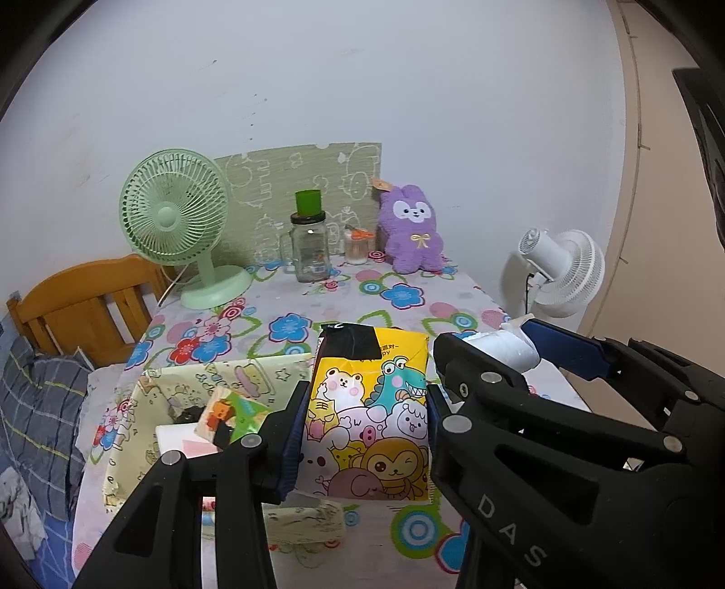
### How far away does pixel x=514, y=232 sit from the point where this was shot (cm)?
approx. 77.6 cm

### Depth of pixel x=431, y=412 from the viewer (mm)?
approx. 94 mm

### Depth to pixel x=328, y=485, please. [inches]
approx. 3.3 in

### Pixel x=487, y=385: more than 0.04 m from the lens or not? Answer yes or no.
yes

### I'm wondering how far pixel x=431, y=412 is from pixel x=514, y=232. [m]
approx. 0.875 m

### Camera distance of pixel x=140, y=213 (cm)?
approx. 32.2 cm

